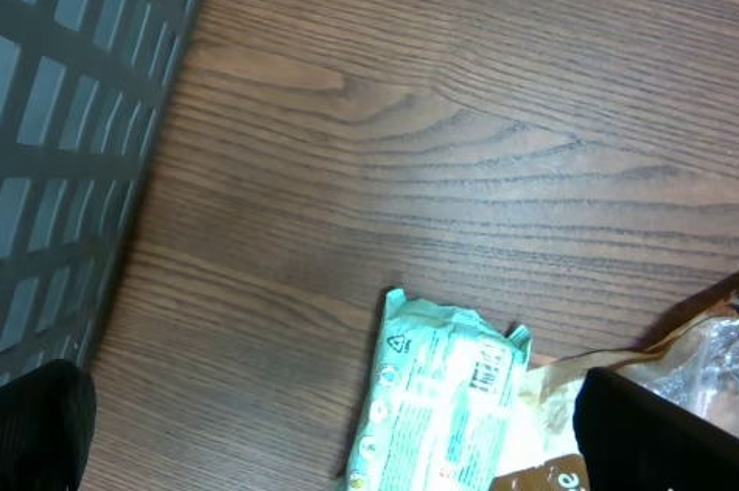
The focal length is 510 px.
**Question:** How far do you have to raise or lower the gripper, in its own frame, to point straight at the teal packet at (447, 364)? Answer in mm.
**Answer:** 111 mm down

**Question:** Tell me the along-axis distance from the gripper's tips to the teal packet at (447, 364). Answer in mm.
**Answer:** approx. 126 mm

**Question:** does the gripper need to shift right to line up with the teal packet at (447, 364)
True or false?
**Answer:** true

